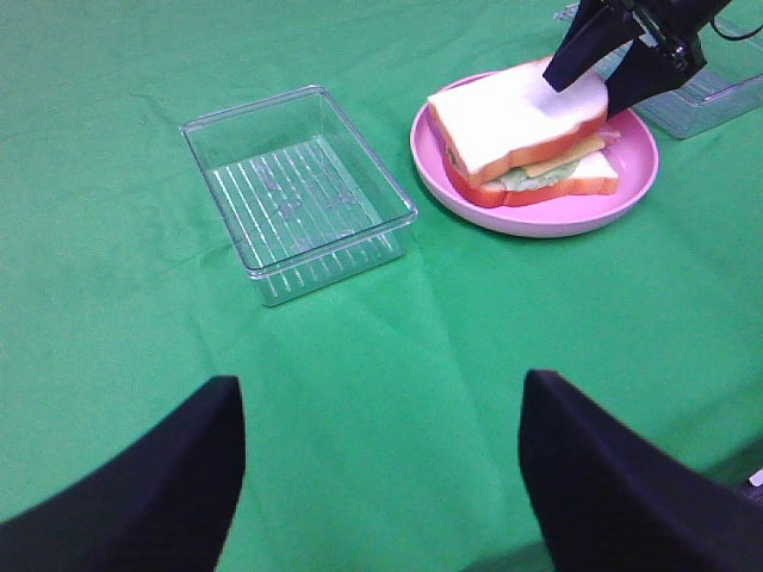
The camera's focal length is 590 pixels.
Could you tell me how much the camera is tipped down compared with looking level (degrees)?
52
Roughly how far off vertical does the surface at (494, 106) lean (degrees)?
85
